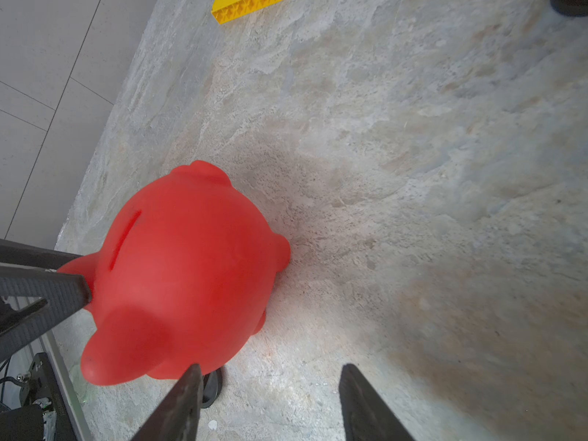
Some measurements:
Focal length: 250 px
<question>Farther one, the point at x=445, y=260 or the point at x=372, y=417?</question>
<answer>The point at x=445, y=260</answer>
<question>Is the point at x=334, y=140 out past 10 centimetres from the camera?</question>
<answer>Yes</answer>
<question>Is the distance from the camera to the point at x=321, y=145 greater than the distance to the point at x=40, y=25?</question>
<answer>No</answer>
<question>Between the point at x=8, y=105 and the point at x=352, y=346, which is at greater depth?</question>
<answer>The point at x=8, y=105</answer>
